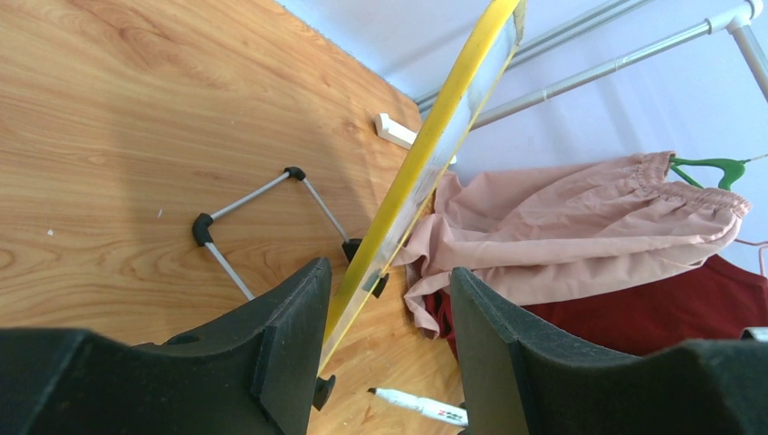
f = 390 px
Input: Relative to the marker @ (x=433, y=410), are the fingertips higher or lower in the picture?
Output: Higher.
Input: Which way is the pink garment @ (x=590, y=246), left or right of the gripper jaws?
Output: Right.
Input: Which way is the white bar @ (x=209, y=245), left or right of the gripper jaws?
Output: Left.
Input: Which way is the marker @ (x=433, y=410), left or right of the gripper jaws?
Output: Right.
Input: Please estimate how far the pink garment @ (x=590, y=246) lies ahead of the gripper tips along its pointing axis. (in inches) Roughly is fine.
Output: 8 inches.
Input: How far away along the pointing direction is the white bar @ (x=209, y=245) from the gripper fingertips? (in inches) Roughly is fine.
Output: 3 inches.
